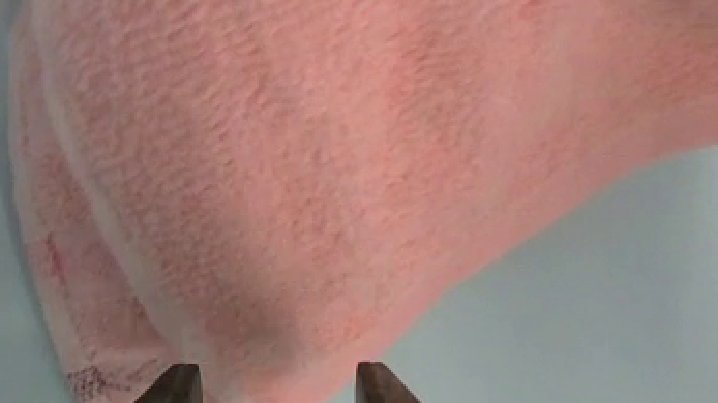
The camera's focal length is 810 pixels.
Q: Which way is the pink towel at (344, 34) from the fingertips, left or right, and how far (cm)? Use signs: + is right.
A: +1.3
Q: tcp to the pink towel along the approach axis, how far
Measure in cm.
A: 3.2
